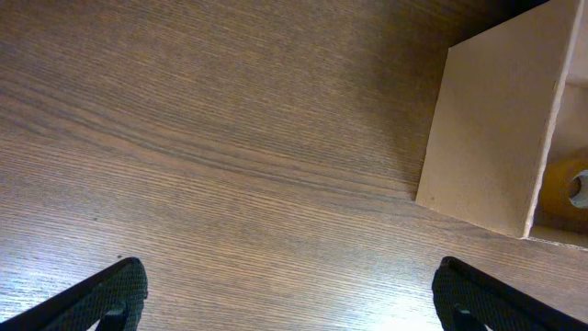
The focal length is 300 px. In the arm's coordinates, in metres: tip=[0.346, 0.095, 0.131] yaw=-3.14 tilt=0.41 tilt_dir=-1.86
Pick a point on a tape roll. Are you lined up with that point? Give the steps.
Tape roll: at (564, 188)
Where the gripper would land: (270, 197)
Gap right in the image ≈ 0.256 m
Gap up in the image ≈ 0.008 m
Image right, in the arm's axes = (cos(yaw), sin(yaw)) = (cos(-3.14), sin(-3.14)) = (-1.000, -0.002)
Image up, in the arm's axes = (-sin(yaw), cos(yaw)) = (0.002, -1.000)
Move = gap right × image right + gap up × image up = 0.256 × (-1.000, -0.002) + 0.008 × (0.002, -1.000) = (-0.256, -0.009) m
Goal = tip + move = (0.346, 0.095) + (-0.256, -0.009) = (0.090, 0.086) m
Distance to move = √((-0.256)² + (-0.009)²) = 0.256 m
Lined up (within 0.02 m)? 0.256 ≥ 0.02, so no
